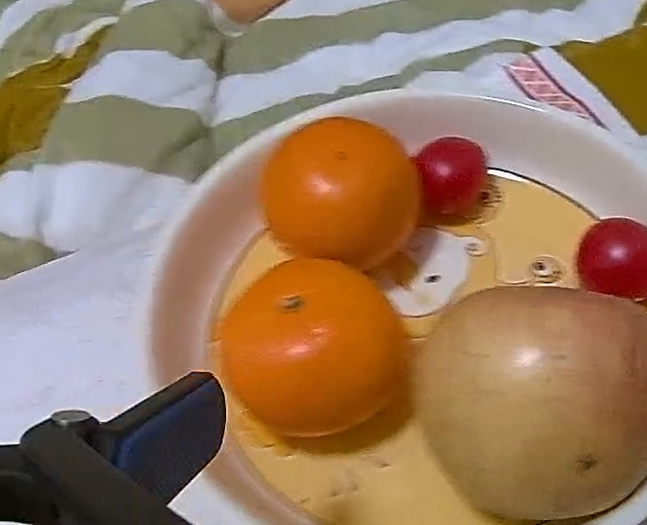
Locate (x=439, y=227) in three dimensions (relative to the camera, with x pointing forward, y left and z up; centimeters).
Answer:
(28.8, -4.6, 1.4)

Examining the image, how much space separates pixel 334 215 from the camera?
0.824ft

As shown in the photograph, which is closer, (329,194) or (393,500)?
(393,500)

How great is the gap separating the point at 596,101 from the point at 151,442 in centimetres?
28.5

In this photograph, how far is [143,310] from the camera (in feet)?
0.808

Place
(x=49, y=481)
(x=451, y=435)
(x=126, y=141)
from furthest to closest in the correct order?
(x=126, y=141) > (x=451, y=435) > (x=49, y=481)

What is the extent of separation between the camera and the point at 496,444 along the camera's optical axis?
17.4cm

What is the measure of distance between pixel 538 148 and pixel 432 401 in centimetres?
14.2

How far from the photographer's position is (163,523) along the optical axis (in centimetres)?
8.0

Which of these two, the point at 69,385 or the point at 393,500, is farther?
the point at 69,385

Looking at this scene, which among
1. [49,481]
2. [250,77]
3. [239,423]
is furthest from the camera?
[250,77]

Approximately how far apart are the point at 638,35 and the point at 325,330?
428 mm

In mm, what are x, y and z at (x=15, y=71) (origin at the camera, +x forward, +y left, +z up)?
(745, 352, 203)

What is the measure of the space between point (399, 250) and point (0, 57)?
0.664 meters

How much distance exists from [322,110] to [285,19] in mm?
487

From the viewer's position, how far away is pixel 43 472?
92 mm

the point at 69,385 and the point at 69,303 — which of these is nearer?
the point at 69,385

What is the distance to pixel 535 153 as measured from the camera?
289 millimetres

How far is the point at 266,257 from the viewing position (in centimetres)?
28.7

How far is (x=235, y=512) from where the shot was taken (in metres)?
0.198

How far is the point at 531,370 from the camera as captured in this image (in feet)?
0.573

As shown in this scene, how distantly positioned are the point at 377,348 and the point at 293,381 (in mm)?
27

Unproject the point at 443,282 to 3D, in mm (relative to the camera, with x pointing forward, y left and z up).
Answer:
(272, -45, -8)
